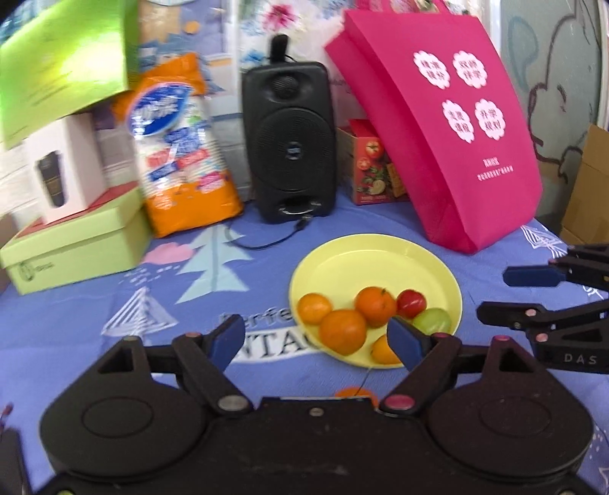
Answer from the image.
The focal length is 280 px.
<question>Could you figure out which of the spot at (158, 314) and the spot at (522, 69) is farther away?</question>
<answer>the spot at (522, 69)</answer>
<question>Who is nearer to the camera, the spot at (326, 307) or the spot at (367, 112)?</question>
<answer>the spot at (326, 307)</answer>
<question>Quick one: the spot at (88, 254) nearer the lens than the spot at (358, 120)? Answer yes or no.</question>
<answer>yes</answer>
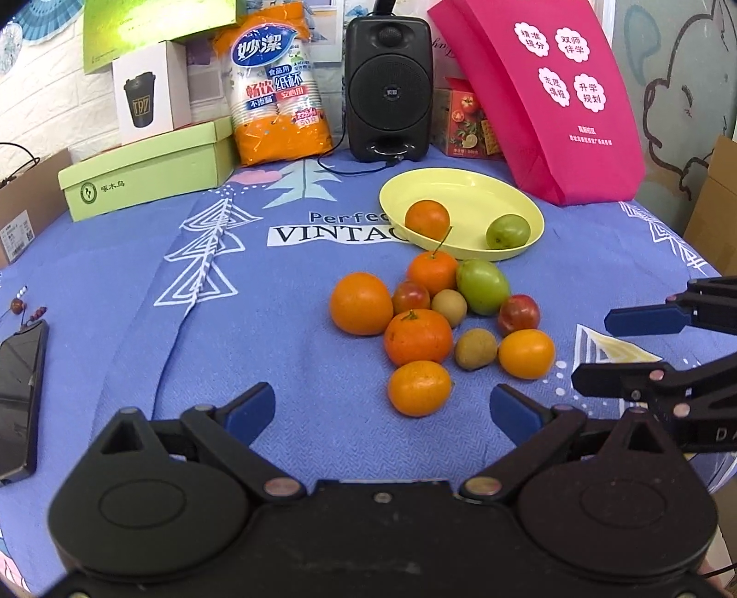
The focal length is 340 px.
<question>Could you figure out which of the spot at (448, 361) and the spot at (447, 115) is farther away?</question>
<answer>the spot at (447, 115)</answer>
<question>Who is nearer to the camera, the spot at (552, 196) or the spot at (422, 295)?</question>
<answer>the spot at (422, 295)</answer>
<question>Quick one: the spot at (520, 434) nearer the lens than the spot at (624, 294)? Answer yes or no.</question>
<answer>yes</answer>
